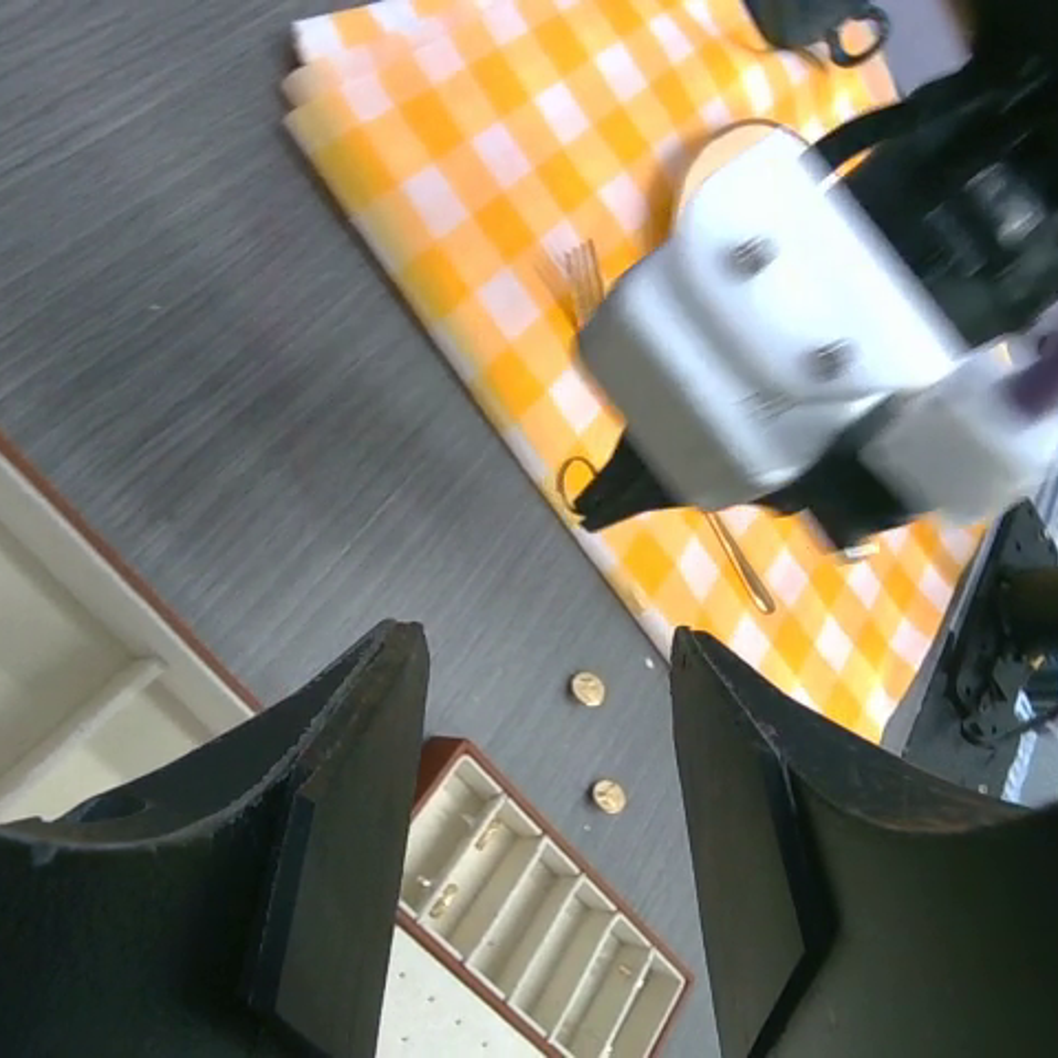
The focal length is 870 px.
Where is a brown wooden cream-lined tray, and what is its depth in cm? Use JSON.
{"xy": [510, 909], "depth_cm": 33.3}
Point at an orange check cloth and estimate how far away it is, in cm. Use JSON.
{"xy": [490, 133], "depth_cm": 38.9}
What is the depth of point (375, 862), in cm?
10.9
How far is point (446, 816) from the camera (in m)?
0.317
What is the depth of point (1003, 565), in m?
0.614
